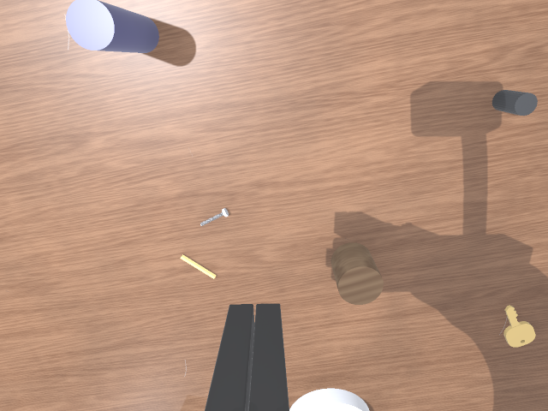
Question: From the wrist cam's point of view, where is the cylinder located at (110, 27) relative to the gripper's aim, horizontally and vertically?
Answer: 77 mm to the left; 109 mm up

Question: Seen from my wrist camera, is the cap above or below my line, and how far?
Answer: 65 mm up

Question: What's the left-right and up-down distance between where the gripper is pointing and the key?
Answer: 238 mm to the right; 147 mm down

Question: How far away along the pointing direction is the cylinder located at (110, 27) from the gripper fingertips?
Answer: ~95 mm

